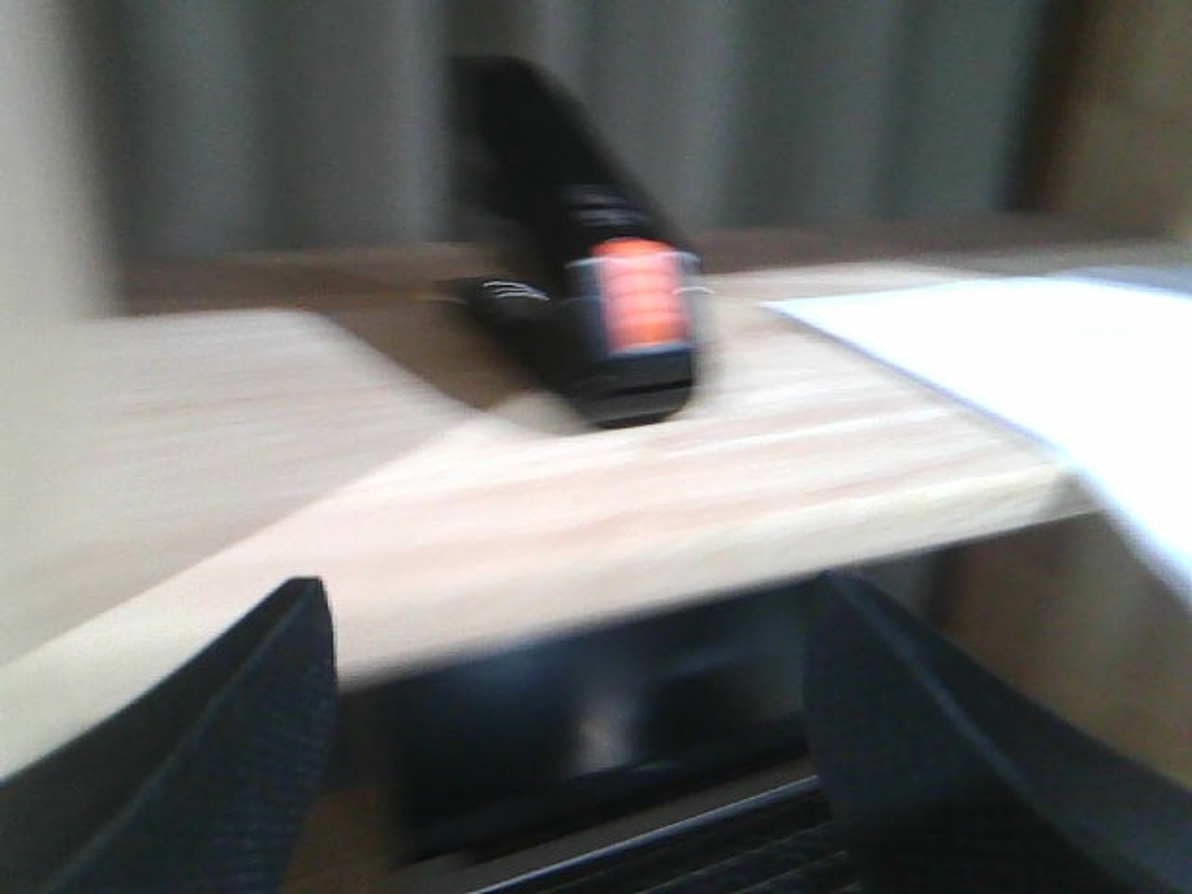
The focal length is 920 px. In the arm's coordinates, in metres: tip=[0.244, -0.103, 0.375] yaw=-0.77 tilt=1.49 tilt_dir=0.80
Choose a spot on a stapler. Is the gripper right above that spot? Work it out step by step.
Stapler: pixel (596, 297)
Spot straight below the gripper: (562, 857)
Error right in the picture ≈ 0.008 m
Error up in the picture ≈ 0.138 m
Picture right, in the arm's axes = (cos(yaw), sin(yaw)) = (cos(-0.77), sin(-0.77)) = (0.718, -0.696)
Picture up, in the arm's axes = (-sin(yaw), cos(yaw)) = (0.696, 0.718)
Move = error right × picture right + error up × picture up = 0.008 × (0.718, -0.696) + 0.138 × (0.696, 0.718) = (0.102, 0.094) m
Target = tip + move = (0.244, -0.103) + (0.102, 0.094) = (0.346, -0.009) m
Distance to move = √(0.102² + 0.094²) = 0.139 m
Lined up (within 0.02 m)? 0.139 ≥ 0.02, so no
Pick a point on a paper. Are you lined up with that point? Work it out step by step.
Paper: pixel (1043, 373)
Spot straight below the gripper: (562, 857)
Error right in the picture ≈ 0.171 m
Error up in the picture ≈ 0.201 m
Picture right, in the arm's axes = (cos(yaw), sin(yaw)) = (cos(-0.77), sin(-0.77)) = (0.718, -0.696)
Picture up, in the arm's axes = (-sin(yaw), cos(yaw)) = (0.696, 0.718)
Move = error right × picture right + error up × picture up = 0.171 × (0.718, -0.696) + 0.201 × (0.696, 0.718) = (0.263, 0.025) m
Target = tip + move = (0.244, -0.103) + (0.263, 0.025) = (0.507, -0.078) m
Distance to move = √(0.263² + 0.025²) = 0.264 m
Lined up (within 0.02 m)? 0.264 ≥ 0.02, so no
